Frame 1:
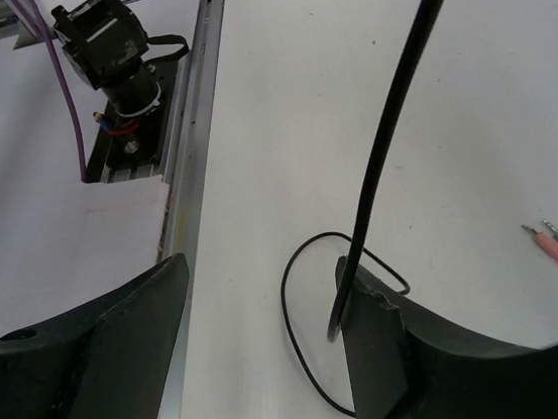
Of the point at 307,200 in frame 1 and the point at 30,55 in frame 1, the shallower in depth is the point at 307,200 in frame 1.
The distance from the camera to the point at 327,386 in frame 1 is 28.9 cm.
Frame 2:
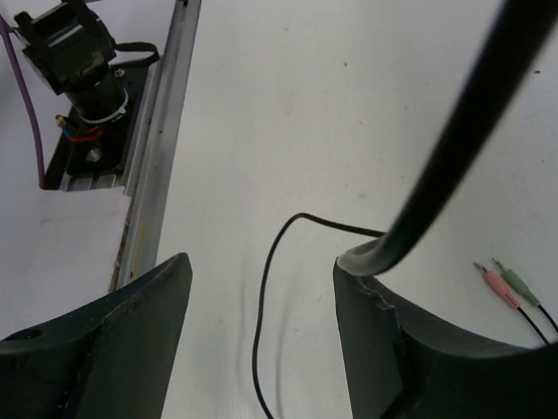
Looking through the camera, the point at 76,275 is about 38.6 cm away.
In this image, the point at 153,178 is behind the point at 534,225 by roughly 12.2 cm.
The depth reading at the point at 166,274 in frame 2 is 12.2 cm.
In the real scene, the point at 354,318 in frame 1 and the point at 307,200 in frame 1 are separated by 27.3 cm, point to point.
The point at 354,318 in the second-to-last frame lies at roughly 11.7 cm from the camera.
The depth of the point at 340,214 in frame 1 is 36.9 cm.
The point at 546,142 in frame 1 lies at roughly 35.8 cm from the camera.
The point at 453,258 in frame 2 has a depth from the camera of 33.5 cm.
